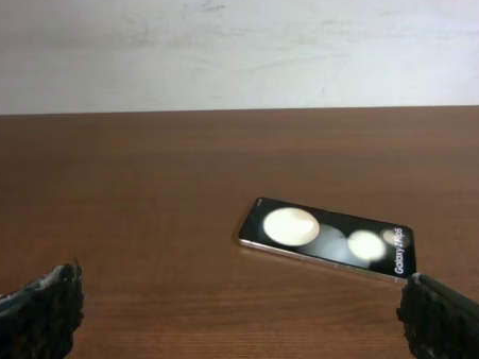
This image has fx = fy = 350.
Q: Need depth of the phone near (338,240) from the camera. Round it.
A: 33 centimeters
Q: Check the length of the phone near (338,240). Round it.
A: 17 centimeters
